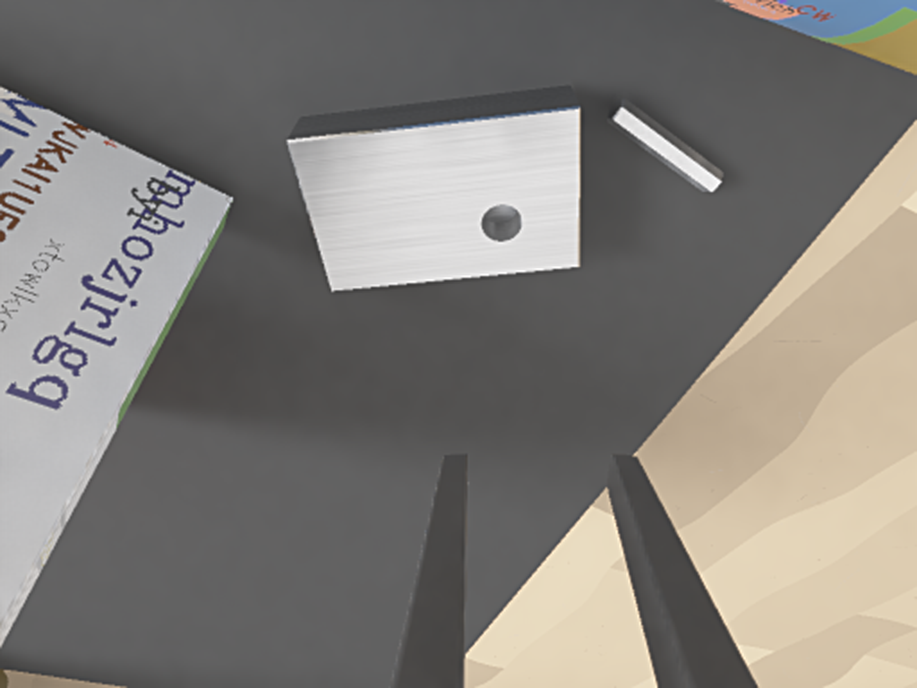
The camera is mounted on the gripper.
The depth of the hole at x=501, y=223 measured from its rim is 1.0 cm.
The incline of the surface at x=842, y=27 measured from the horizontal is 65°.
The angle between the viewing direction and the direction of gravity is 39°.
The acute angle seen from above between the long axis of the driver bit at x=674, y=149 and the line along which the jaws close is 34°.
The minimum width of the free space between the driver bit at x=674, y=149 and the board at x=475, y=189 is 0.9 cm.
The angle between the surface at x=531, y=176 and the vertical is 90°.
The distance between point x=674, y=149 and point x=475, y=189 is 5.3 cm.
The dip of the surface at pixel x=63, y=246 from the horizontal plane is 71°.
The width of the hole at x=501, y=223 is 1.1 cm.
